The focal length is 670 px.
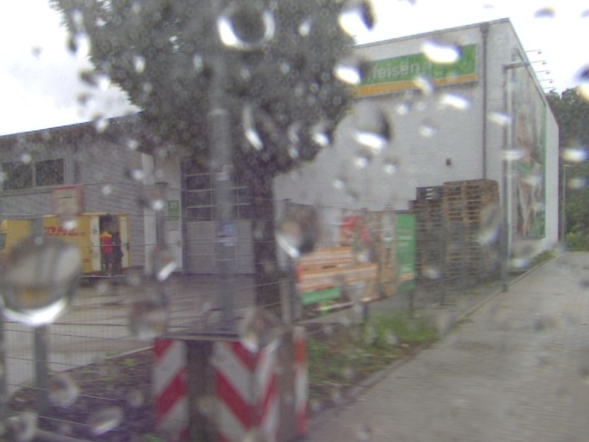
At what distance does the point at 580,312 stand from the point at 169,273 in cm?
1904

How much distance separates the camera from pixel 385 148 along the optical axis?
25037mm

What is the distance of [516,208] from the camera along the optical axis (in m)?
23.9

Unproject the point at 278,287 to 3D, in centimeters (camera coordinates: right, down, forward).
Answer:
(-21, 80, 834)

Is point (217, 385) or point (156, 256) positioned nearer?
point (217, 385)

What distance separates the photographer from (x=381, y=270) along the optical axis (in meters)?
10.0

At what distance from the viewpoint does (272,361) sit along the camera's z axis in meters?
4.41

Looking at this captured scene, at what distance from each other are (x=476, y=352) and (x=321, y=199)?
17962mm

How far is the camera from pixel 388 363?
7.40 m

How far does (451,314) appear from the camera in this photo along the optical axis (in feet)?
40.3

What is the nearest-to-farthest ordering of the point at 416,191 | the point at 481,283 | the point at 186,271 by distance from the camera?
the point at 481,283, the point at 416,191, the point at 186,271

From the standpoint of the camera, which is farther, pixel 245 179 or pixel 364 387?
pixel 245 179

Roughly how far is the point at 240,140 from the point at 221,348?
387 centimetres

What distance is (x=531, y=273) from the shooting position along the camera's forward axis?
2170cm

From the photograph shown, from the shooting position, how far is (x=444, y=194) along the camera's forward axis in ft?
68.1

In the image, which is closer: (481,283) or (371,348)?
(371,348)

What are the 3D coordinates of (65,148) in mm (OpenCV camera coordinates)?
(-11055, -3392, 31387)

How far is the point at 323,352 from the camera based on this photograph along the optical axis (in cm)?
758

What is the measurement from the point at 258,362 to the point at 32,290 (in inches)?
81.7

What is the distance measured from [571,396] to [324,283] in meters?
2.83

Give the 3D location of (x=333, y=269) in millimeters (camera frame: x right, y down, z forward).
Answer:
(447, 572, 8214)

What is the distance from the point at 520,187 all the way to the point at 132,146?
599 inches

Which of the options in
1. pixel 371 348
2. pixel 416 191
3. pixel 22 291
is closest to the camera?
pixel 22 291
